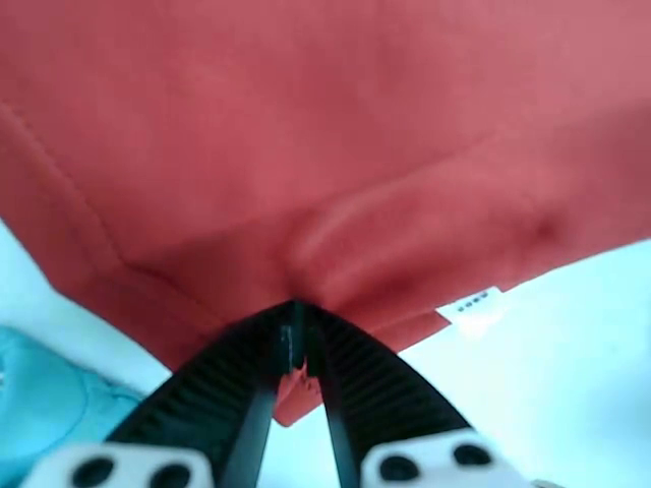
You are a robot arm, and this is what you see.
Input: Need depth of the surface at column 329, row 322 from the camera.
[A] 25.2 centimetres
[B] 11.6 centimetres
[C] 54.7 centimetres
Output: B
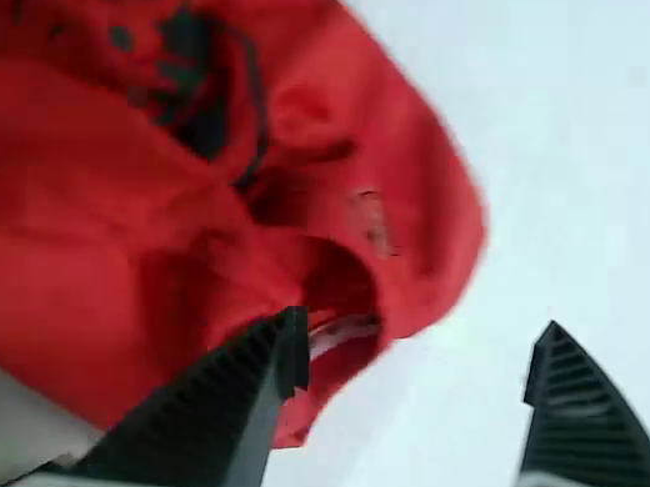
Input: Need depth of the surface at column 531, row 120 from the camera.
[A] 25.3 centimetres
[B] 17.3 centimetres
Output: A
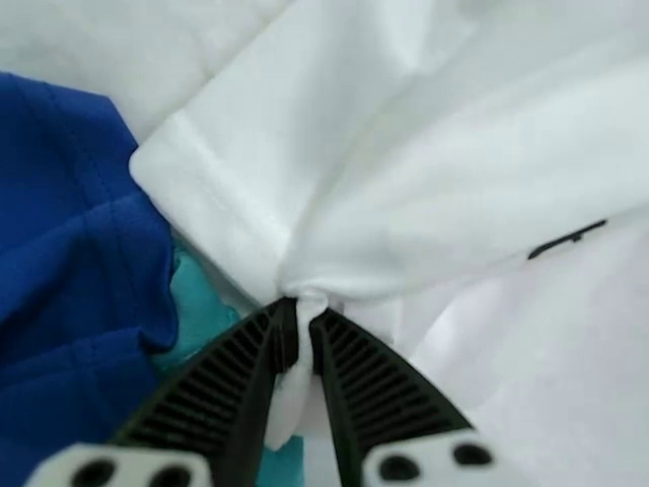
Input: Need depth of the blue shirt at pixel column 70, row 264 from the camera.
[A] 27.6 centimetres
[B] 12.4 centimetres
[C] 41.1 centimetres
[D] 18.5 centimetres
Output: B
